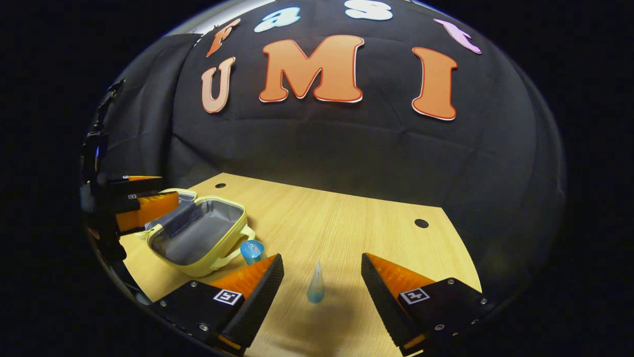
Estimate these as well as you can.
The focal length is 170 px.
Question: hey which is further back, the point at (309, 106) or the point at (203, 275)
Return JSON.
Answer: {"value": "point at (309, 106)"}

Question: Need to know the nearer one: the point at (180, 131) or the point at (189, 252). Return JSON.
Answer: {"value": "point at (189, 252)"}

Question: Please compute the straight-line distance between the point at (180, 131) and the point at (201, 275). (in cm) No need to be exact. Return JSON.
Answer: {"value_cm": 87}

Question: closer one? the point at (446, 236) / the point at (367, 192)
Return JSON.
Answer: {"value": "point at (446, 236)"}

